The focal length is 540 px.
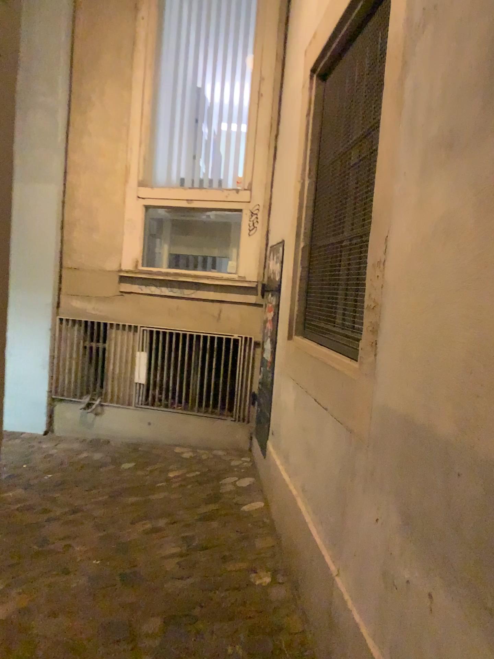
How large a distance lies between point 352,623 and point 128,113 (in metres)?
3.51

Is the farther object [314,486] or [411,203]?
[314,486]

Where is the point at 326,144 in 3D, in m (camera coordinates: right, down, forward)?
(0.35, -0.78, 2.37)

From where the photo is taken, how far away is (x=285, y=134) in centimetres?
300

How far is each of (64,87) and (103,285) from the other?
1472 millimetres

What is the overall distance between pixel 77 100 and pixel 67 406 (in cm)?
227

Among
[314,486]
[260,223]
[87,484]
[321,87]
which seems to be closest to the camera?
[314,486]

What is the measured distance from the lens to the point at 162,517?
8.84 feet

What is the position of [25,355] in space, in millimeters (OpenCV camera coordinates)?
(-1706, 255, 4195)

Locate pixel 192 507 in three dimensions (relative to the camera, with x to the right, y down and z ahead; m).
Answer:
(-0.28, 0.96, 2.81)

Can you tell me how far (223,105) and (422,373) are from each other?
348 centimetres

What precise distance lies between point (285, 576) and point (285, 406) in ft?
2.44

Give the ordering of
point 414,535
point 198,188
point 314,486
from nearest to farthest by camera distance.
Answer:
point 414,535 < point 314,486 < point 198,188

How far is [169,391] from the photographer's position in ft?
12.9

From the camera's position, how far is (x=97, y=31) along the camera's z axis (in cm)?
391

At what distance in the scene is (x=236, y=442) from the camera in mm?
3744

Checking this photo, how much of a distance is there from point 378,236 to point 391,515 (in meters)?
0.68

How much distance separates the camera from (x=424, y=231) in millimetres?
1162

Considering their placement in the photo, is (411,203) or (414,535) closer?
(414,535)

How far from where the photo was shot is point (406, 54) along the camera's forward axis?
1.33 meters

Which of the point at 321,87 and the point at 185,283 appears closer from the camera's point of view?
the point at 321,87

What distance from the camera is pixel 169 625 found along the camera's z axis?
1878 mm

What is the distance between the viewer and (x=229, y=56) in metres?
4.08
